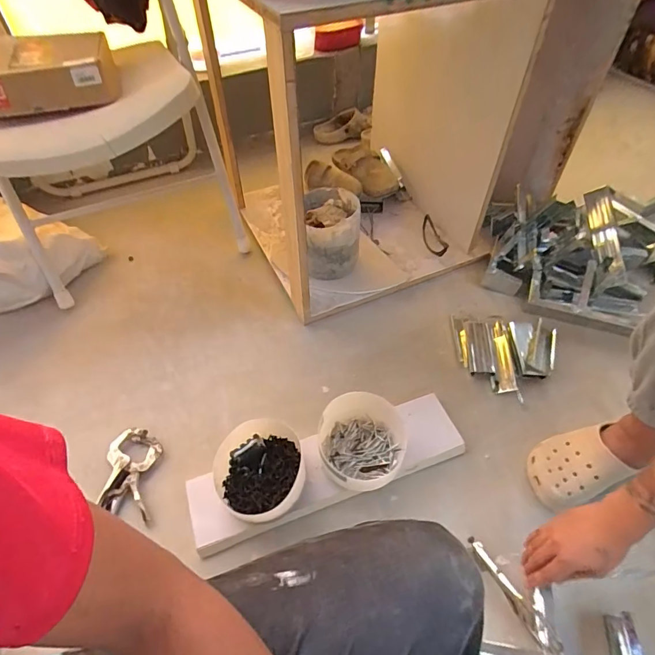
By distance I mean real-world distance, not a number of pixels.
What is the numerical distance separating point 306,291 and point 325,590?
0.63m

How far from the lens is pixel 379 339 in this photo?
3.053 feet

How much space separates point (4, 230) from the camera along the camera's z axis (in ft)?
3.24

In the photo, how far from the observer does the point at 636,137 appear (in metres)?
1.39

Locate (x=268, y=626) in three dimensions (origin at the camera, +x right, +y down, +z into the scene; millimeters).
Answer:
(-49, 246, 347)

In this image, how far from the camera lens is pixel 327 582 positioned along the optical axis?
366 mm

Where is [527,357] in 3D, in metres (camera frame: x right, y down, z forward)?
(0.419, 0.062, 0.883)

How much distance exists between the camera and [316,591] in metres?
0.36

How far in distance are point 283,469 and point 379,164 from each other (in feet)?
2.82

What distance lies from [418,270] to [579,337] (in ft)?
1.26

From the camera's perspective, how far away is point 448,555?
0.38 m

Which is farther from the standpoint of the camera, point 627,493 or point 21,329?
point 21,329

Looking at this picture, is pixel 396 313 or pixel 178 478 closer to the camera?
pixel 178 478

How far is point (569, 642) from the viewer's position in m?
0.59

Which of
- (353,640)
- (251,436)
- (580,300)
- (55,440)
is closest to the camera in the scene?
(55,440)

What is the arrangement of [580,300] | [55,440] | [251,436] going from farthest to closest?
[580,300]
[251,436]
[55,440]

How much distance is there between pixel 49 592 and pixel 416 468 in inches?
24.37

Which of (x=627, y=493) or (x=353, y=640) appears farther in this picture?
(x=627, y=493)

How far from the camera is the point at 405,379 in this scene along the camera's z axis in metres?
0.88

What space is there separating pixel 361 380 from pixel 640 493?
485 millimetres

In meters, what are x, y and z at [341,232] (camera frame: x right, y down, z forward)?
(0.030, -0.209, 0.924)

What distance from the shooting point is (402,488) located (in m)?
0.74

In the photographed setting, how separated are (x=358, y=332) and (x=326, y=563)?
1.971ft
